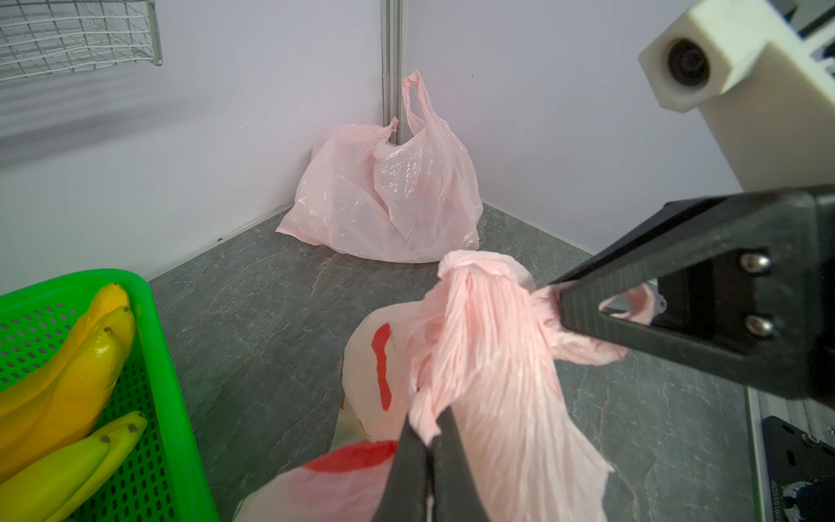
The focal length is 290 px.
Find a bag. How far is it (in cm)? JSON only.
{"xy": [387, 202], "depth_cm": 50.2}
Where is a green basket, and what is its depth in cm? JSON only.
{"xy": [158, 488], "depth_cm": 25.6}
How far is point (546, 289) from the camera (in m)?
0.113
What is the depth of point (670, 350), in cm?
9.7
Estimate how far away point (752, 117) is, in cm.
9.8
